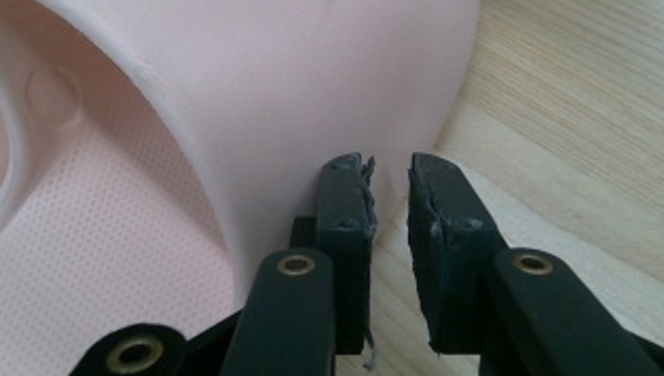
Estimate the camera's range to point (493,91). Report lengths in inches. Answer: I'd estimate 5.9in.
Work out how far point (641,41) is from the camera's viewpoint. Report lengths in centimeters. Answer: Roughly 14.6cm.
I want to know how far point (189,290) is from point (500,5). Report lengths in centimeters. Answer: Straight line: 14.0cm.
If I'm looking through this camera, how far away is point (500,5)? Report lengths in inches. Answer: Depth: 6.3in.
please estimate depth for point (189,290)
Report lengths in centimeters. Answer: It's 13.1cm away.
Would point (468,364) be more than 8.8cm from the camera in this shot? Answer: yes
